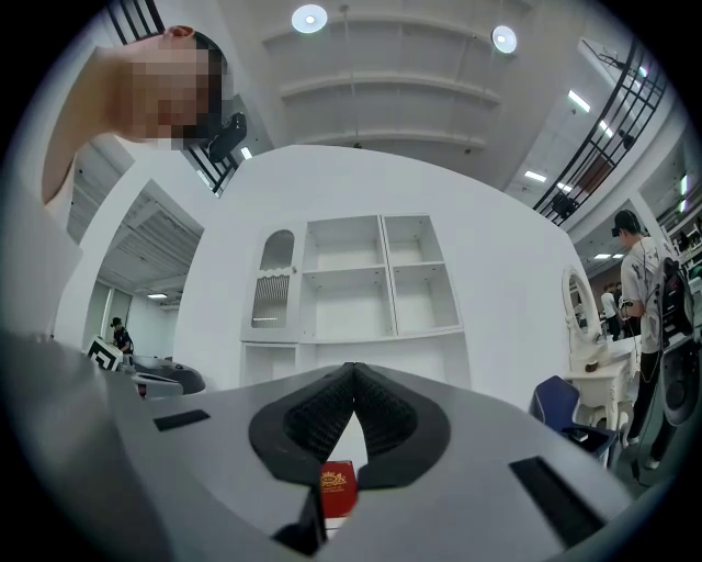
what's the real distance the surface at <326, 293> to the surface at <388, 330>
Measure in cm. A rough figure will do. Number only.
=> 43
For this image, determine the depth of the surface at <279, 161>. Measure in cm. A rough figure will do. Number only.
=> 164
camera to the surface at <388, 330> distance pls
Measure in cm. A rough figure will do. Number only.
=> 75
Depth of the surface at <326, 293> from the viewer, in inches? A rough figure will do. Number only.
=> 39
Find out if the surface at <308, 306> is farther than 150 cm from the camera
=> no
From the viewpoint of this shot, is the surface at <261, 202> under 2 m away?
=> yes
